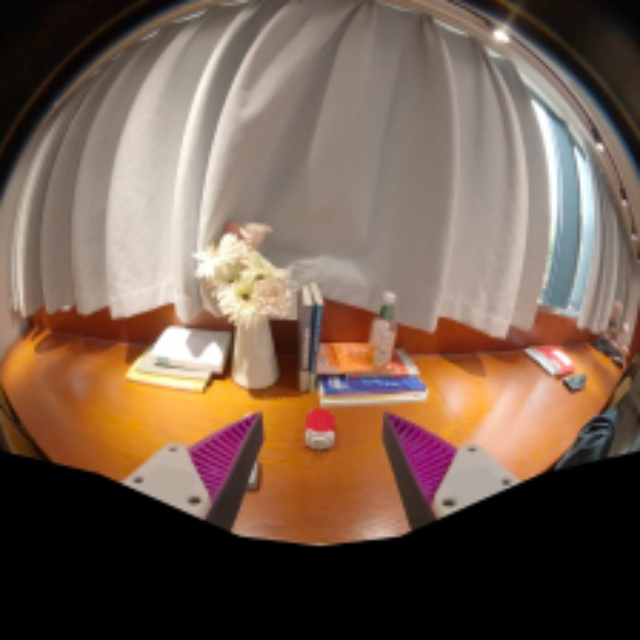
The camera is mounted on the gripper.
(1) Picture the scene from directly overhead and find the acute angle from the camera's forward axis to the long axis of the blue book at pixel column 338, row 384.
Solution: Approximately 85°
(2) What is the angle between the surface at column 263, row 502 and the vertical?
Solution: Approximately 90°
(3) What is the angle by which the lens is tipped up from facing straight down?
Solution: Approximately 66°
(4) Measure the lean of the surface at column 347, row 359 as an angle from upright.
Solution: Approximately 89°
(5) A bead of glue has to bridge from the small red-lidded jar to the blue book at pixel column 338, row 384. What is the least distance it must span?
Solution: Approximately 10.0 centimetres
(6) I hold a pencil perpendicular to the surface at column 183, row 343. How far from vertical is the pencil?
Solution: Approximately 9°
